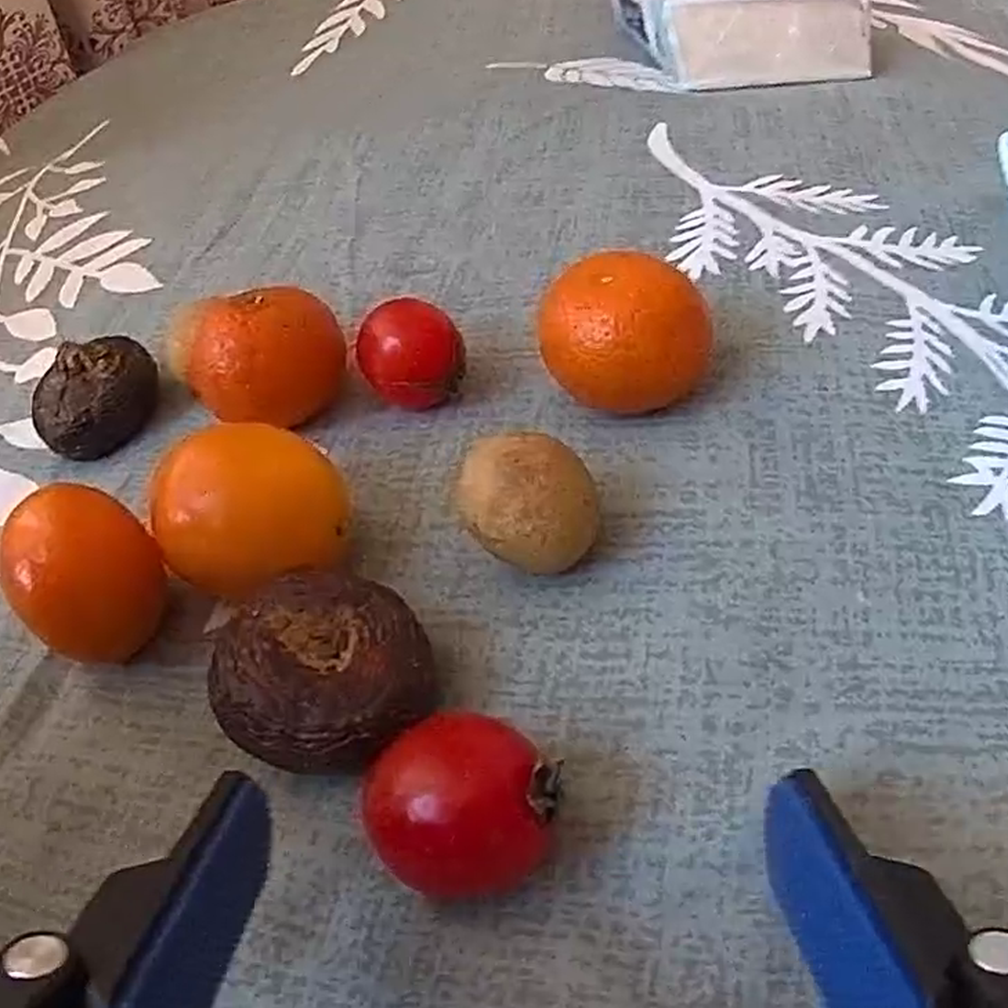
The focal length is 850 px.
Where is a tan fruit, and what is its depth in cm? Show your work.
Position in the image: (523, 488)
Endpoints: (462, 466), (597, 533)
Size in the image = √((597 - 462)² + (533 - 466)²) = 151 px
Actual size ≈ 2.8 cm
Depth = focal length × actual size / size in the image = 850 × 2.8 / 151 = 15.8 cm
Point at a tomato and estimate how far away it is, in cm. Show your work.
Position in the image: (462, 799)
Endpoints: (395, 739), (529, 873)
Size in the image = √((529 - 395)² + (873 - 739)²) = 190 px
Actual size ≈ 2.8 cm
Depth = focal length × actual size / size in the image = 850 × 2.8 / 190 = 12.5 cm
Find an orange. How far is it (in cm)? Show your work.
Position in the image: (624, 325)
Endpoints: (537, 332), (711, 332)
Size in the image = 711 - 537 = 174 px
Actual size ≈ 3.8 cm
Depth = focal length × actual size / size in the image = 850 × 3.8 / 174 = 18.6 cm
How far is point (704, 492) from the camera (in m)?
0.174
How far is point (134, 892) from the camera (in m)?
0.082
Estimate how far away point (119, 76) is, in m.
0.496
